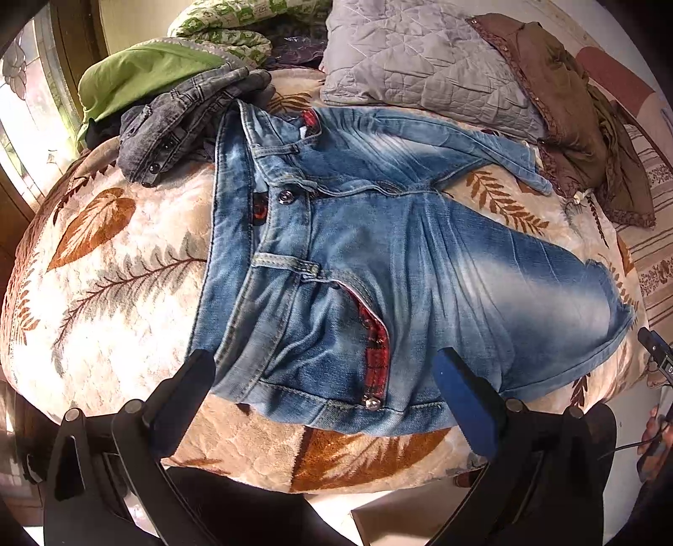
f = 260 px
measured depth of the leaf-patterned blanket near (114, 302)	18.7 cm.
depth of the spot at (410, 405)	15.9 cm.
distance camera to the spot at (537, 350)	18.0 cm.
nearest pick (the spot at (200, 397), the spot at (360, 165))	The spot at (200, 397).
